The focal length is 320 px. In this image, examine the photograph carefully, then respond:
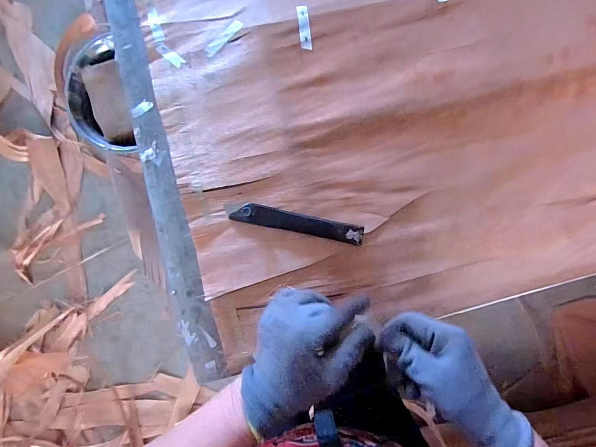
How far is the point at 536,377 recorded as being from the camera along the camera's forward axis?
1.118 m

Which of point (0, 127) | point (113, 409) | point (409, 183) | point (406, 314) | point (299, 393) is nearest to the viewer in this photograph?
point (299, 393)

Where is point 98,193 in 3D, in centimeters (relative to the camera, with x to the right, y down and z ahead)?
(-76.1, -11.4, 123.8)

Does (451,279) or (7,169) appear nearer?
(451,279)

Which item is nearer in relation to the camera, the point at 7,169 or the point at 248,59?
the point at 248,59

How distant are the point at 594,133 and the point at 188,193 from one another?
1.630 feet

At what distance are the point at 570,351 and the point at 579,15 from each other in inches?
45.92

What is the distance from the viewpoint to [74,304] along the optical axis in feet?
3.874

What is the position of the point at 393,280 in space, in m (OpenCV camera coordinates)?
(0.118, 0.071, 0.401)

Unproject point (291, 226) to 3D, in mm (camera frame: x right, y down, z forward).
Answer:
(-8, 4, 388)

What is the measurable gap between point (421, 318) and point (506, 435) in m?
0.106

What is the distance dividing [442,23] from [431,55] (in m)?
0.042

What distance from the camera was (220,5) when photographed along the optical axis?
0.410 m

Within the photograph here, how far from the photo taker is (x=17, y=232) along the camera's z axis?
1.202 meters

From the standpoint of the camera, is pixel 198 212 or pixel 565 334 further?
pixel 565 334

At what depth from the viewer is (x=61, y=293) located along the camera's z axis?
1193 millimetres

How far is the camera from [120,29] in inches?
16.76

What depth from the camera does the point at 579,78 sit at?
15.36 inches

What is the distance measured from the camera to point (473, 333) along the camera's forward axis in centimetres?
107.2

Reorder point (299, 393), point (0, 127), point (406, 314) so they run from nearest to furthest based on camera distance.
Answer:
point (299, 393) → point (406, 314) → point (0, 127)

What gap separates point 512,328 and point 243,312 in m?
1.113

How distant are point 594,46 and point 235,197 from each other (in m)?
0.468

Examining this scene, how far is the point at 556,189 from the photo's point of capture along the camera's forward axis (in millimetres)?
396
